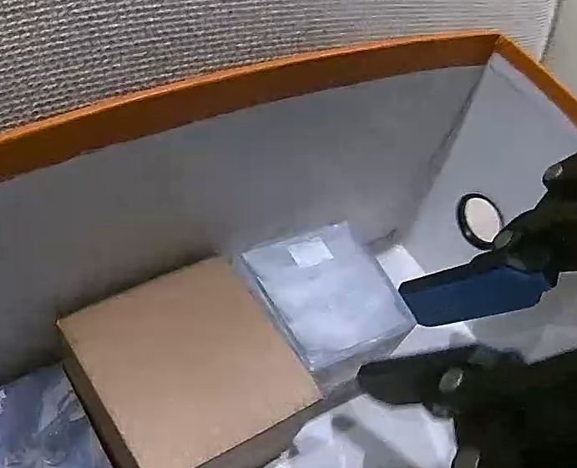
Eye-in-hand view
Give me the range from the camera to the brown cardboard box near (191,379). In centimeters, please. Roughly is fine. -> 17cm
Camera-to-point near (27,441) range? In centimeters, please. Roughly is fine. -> 17cm
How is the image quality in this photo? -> It is somewhat soft and grainy, with the nearest gripper finger looking blurry.
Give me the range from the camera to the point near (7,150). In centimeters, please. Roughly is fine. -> 12cm
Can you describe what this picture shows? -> Dark gripper fingers reach in from the right over an orange-rimmed, pale-walled container holding a plain brown box, a clear plastic-looking package and a bluish item at the lower left.
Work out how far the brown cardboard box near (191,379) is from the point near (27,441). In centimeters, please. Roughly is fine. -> 5cm
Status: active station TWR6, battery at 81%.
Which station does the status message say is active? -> TWR6
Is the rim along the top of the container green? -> No, the rim is orange.
